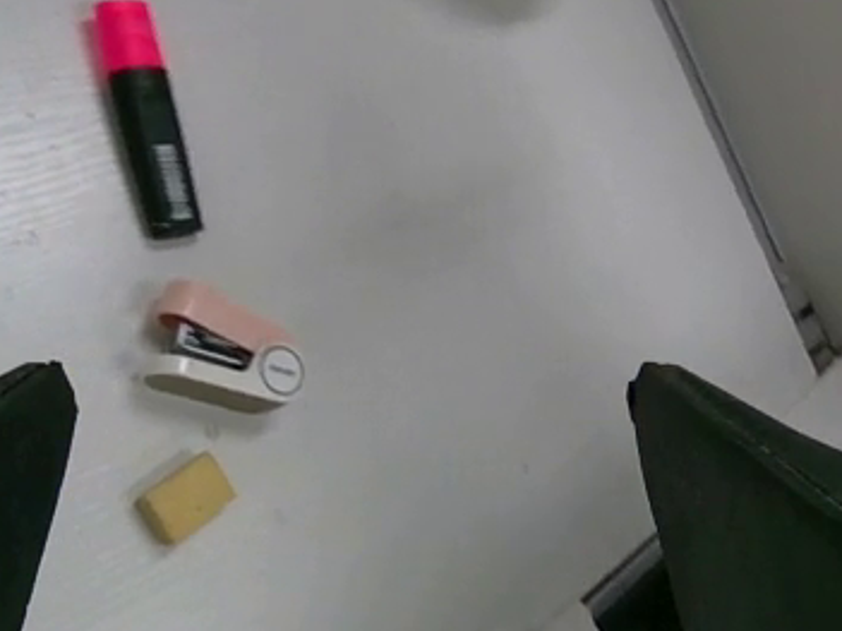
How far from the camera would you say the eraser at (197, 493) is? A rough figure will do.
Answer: Around 0.36 m.
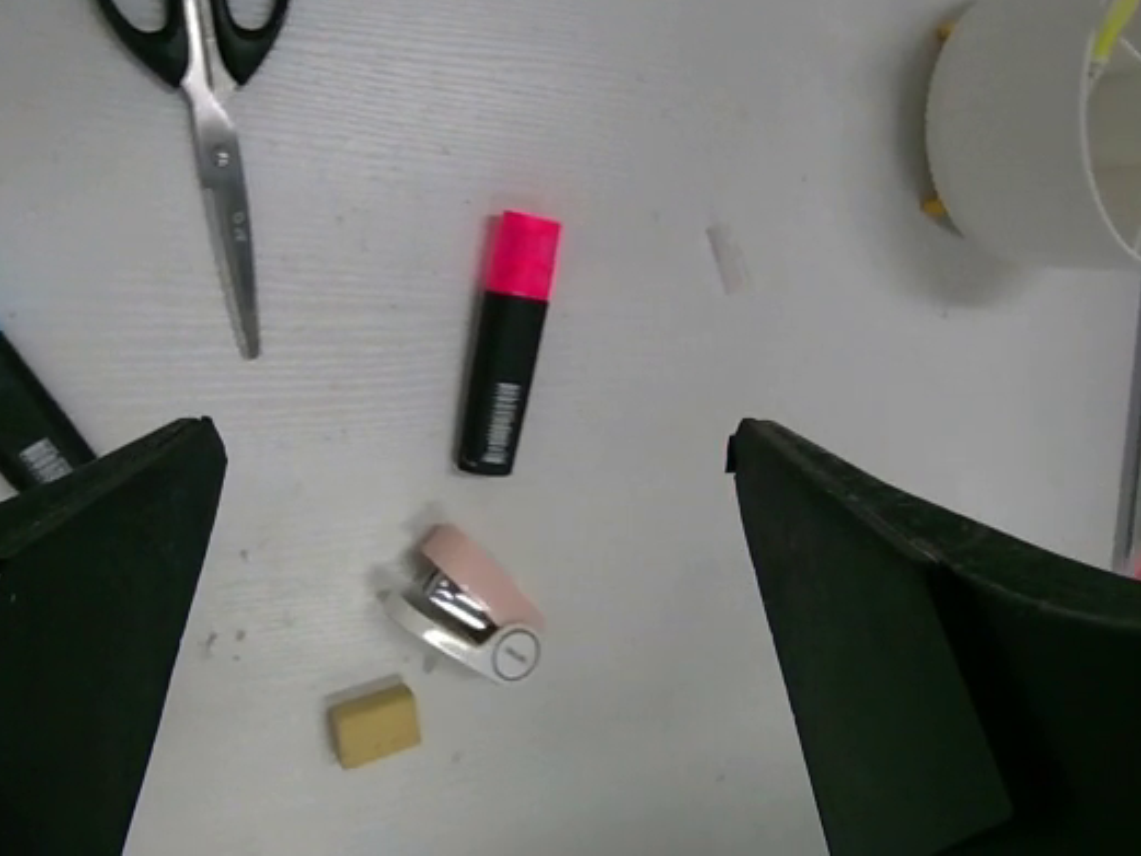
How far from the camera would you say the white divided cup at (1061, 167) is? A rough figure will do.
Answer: Around 0.36 m.
